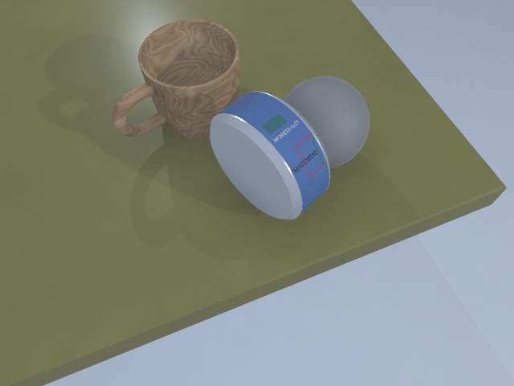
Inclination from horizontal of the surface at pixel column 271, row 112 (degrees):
1
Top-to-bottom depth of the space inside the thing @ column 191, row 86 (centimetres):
5
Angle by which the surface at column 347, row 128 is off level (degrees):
50
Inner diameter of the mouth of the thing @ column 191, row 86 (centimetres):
7
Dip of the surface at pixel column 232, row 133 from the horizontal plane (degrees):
90
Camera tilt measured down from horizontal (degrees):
59
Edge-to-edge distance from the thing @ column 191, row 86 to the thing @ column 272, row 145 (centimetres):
2
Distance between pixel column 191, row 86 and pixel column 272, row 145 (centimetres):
9
